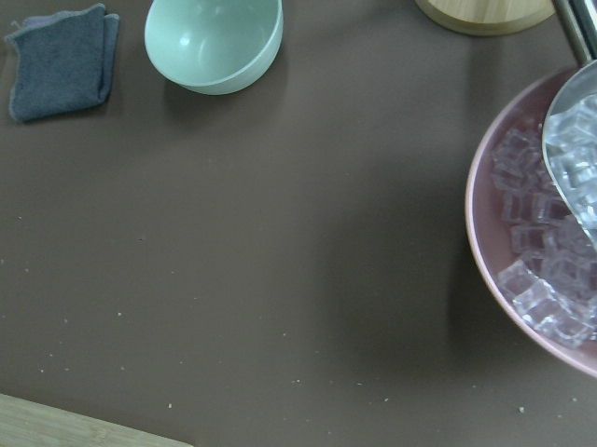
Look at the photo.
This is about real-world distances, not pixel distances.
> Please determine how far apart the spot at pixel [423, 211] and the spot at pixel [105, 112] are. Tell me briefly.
35.2cm
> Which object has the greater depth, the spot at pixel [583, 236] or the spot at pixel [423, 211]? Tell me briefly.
It would be the spot at pixel [423, 211].
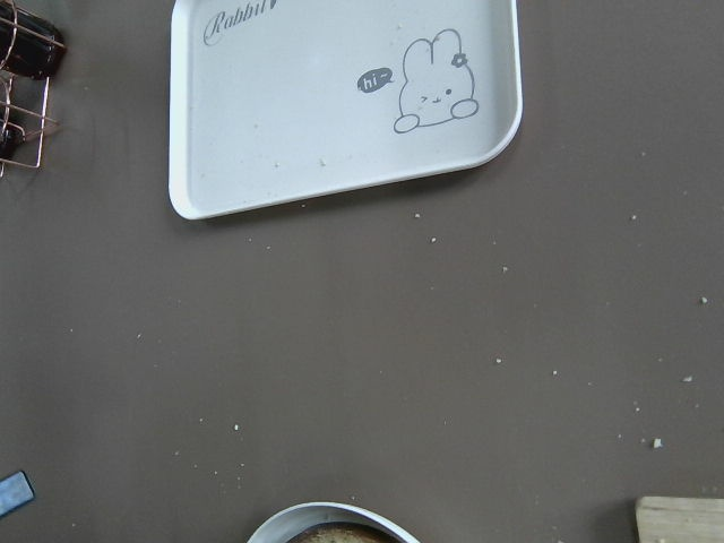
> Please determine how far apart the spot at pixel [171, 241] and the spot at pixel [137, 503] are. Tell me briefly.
23.9cm
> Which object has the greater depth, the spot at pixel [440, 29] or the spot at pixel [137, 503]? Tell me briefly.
It would be the spot at pixel [137, 503].
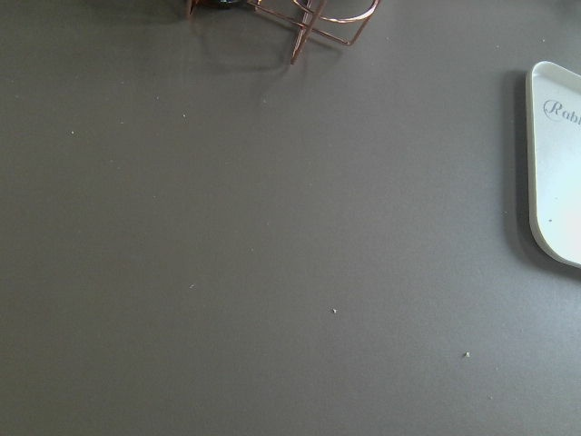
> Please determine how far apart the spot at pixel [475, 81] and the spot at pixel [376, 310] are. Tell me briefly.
25.9cm
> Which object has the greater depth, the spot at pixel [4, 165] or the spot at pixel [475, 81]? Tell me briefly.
It would be the spot at pixel [475, 81].
